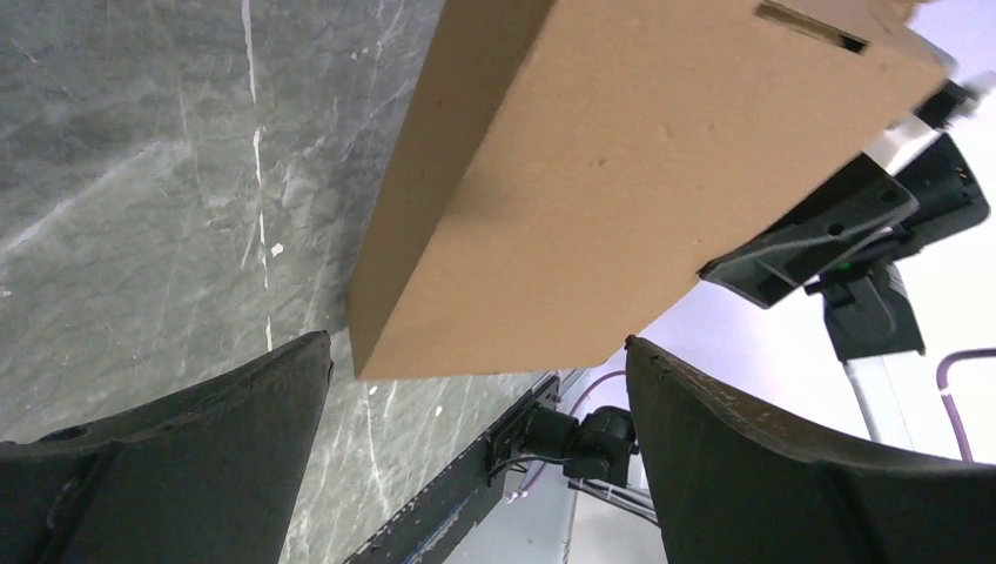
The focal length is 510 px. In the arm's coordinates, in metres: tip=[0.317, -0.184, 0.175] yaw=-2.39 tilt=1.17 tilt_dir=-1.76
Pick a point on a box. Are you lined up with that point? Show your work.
Box: at (627, 126)
Spot straight below the gripper: (156, 267)
Offset right in the picture ~ 0.057 m
Offset up in the picture ~ 0.061 m
Picture right, in the arm's axes = (cos(yaw), sin(yaw)) = (cos(-2.39), sin(-2.39)) = (-0.731, -0.683)
Picture up, in the arm's axes = (-sin(yaw), cos(yaw)) = (0.683, -0.731)
Move = offset right * picture right + offset up * picture up = 0.057 * (-0.731, -0.683) + 0.061 * (0.683, -0.731) = (0.000, -0.084) m
Target = tip + move = (0.317, -0.184) + (0.000, -0.084) = (0.317, -0.268) m
Distance to move = sqrt(0.000**2 + (-0.084)**2) = 0.084 m
Lined up (within 0.02 m)? 0.084 >= 0.02, so no
